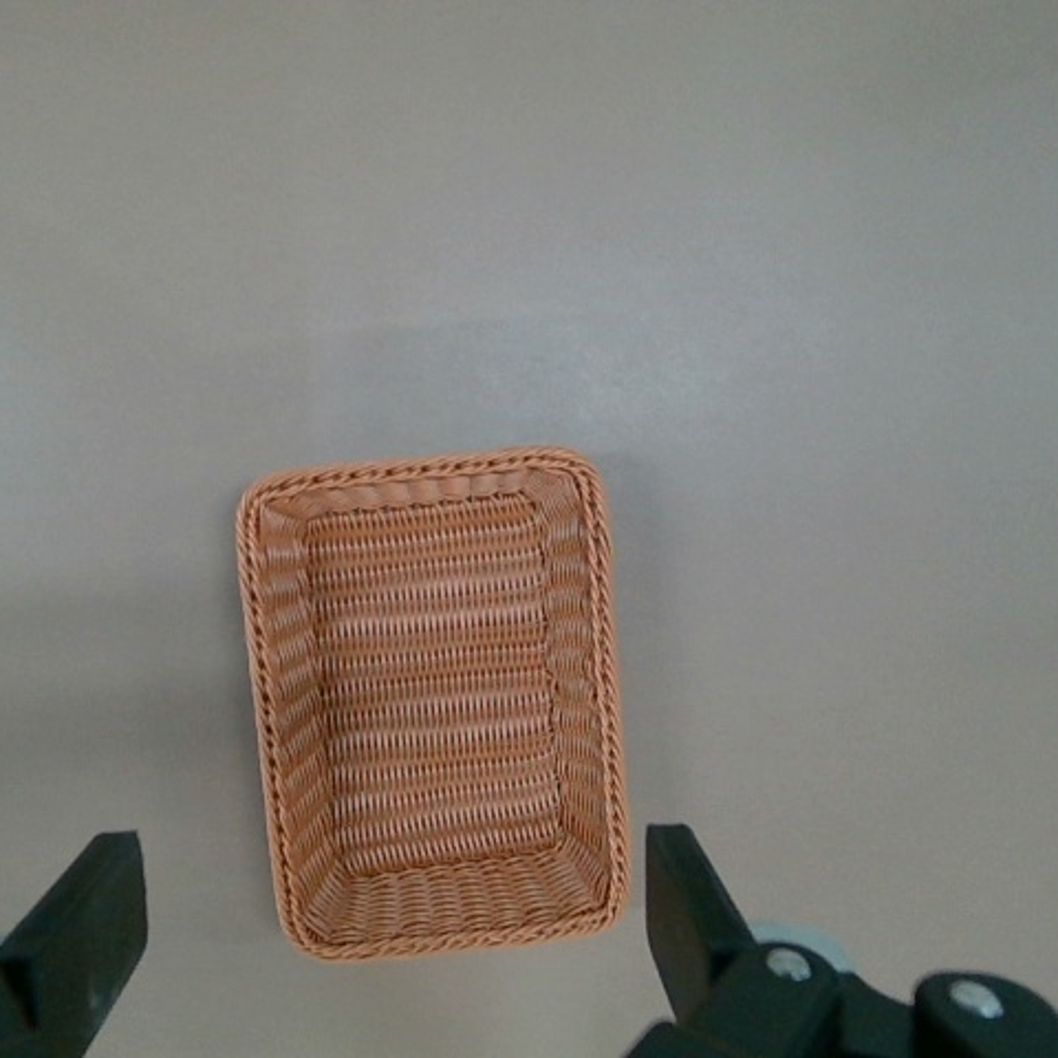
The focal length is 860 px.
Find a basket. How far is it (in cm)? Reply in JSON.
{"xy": [430, 600], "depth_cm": 62.4}
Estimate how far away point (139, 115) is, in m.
0.597
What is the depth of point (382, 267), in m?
0.608
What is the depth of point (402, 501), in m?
0.606
